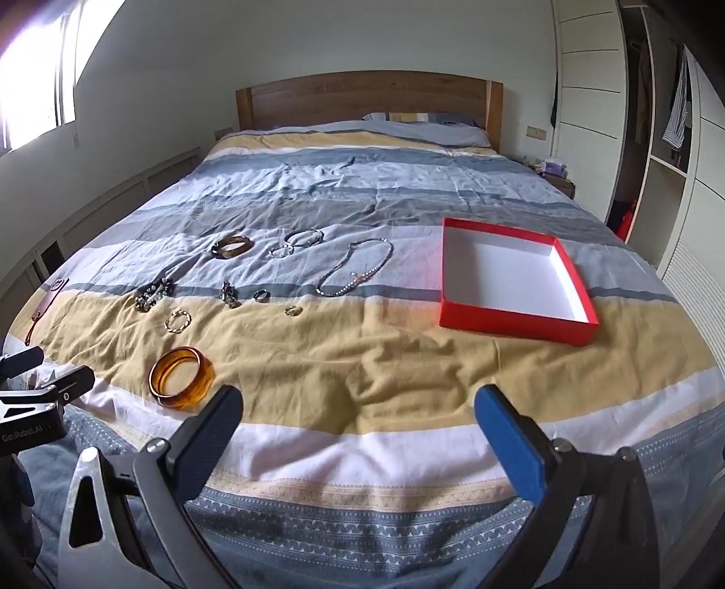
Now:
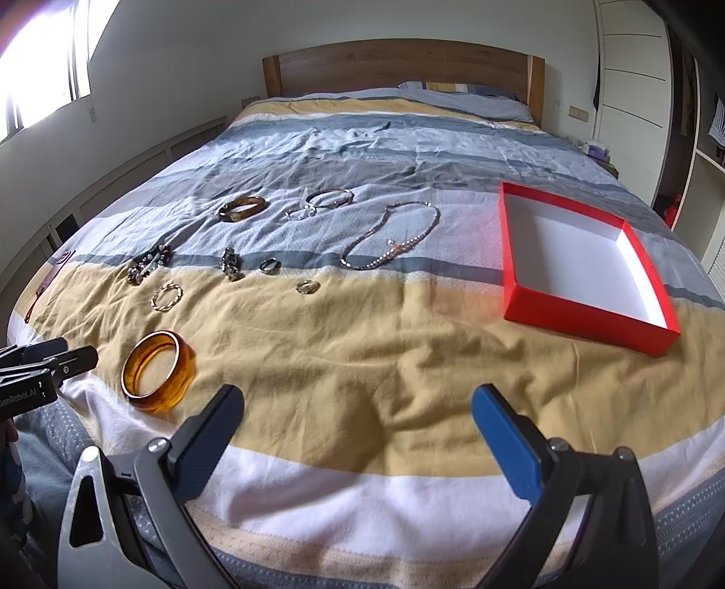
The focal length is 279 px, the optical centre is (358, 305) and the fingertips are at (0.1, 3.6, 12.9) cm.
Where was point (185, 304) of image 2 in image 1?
[195, 326]
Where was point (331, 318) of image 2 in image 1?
[312, 332]
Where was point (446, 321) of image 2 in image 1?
[395, 329]
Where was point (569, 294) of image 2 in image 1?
[496, 304]
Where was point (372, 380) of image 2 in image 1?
[343, 371]
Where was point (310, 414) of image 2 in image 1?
[303, 396]
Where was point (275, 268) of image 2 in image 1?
[266, 297]
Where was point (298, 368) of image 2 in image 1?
[293, 365]
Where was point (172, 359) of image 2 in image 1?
[193, 368]
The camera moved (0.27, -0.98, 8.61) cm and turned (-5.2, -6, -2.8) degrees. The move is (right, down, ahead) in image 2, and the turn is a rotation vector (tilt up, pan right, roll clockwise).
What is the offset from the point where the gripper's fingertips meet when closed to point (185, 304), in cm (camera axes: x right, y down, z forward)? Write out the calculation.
In image 1: (195, 326)
Lens distortion: large, but it has little effect on this depth
Corrected for the turn = (195, 326) rotated by (5.2, 6, 2.8) degrees = (232, 293)
Parallax in x = 232 - 185 = 47 px
Pixels from centre = 232 - 358 = -126 px
Depth = (focal length * move right - pixels from centre * move ahead) / parallax = (279 * 0.27 - (-126) * 8.61) / 47 = (75.33 - (-1084.86)) / 47 = 1160.19 / 47 = 24.7 cm
Right of the camera: about -17.8 cm
Down from the camera: about -0.1 cm
From the fingertips = (right, down, depth) - fingertips = (-17.8, -0.1, 24.7) - (0.1, 3.6, 12.9) = (-17.9, -3.7, 11.8) cm
Between the fingers? no
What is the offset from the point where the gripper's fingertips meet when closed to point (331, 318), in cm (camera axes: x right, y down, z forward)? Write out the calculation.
In image 1: (312, 332)
Lens distortion: small
Corrected for the turn = (312, 332) rotated by (5.2, 6, 2.8) degrees = (341, 305)
Parallax in y = 305 - 318 = -13 px
Pixels from centre = 305 - 305 = 0 px
Depth = (focal length * move down - pixels from centre * move ahead) / parallax = (279 * (-0.98) - 0 * 8.61) / (-13) = (-273.42 - 0) / (-13) = -273.42 / (-13) = 21.0 cm
Right of the camera = (x - centre x) * depth / focal length = (331 - 358) * 21.0 / 279 = -2.0 cm
Down from the camera = (y - centre y) * depth / focal length = (318 - 305) * 21.0 / 279 = 1.0 cm
From the fingertips = (right, down, depth) - fingertips = (-2.0, 1.0, 21.0) - (0.1, 3.6, 12.9) = (-2.1, -2.6, 8.1) cm
Between the fingers? no
